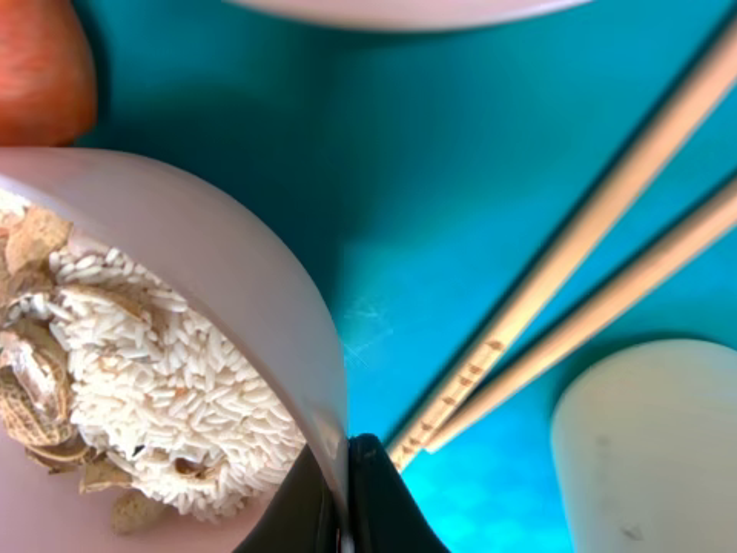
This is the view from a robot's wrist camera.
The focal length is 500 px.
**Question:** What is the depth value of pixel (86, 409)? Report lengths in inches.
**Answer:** 4.5 in.

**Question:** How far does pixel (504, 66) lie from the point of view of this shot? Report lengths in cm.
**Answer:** 10.2 cm.

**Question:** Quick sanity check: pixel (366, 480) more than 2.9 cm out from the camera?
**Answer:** Yes.

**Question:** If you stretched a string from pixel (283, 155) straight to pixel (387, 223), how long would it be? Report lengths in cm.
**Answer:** 2.9 cm.

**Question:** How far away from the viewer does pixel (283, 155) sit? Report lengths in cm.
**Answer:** 11.2 cm.

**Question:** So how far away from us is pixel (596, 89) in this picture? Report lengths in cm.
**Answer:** 10.4 cm.

